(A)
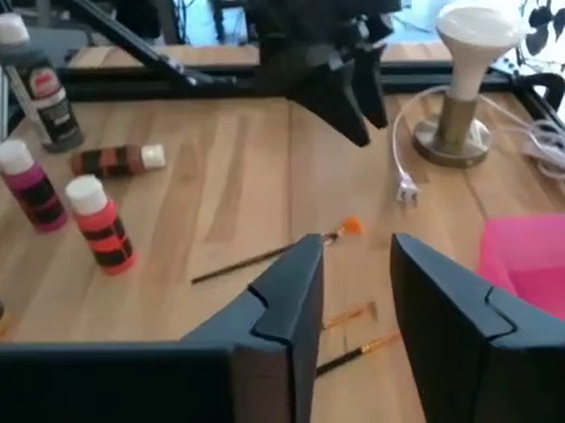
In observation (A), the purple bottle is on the left.
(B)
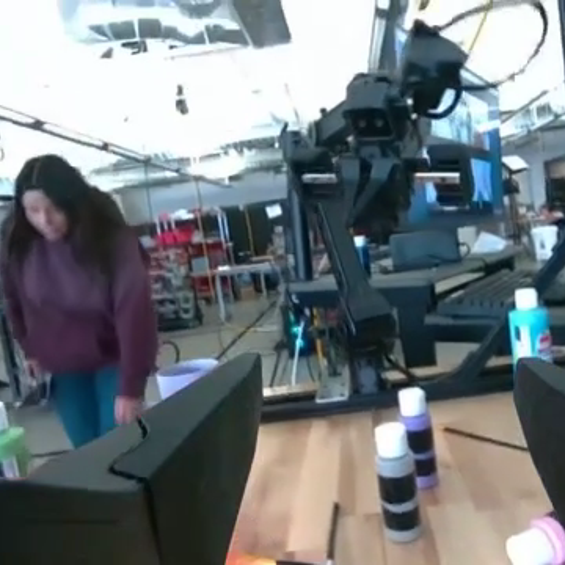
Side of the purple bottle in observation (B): right.
